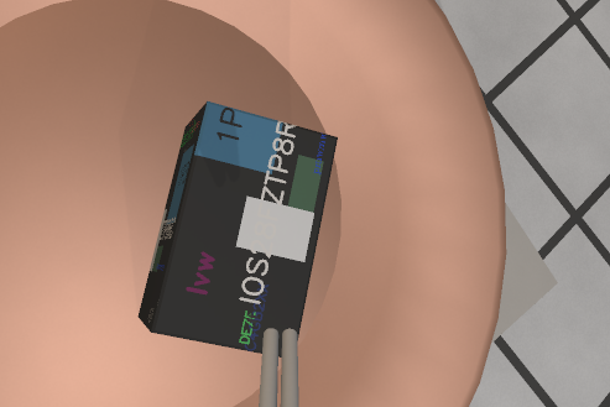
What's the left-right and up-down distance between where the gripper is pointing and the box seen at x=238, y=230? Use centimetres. left: 1.2 cm / up: 1.1 cm
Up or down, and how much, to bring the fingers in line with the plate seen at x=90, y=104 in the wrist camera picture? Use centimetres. up: 3.4 cm
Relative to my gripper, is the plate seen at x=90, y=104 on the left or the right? left
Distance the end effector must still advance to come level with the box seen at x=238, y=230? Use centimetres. 4.3 cm
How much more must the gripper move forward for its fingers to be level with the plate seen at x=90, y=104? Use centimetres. 8.9 cm
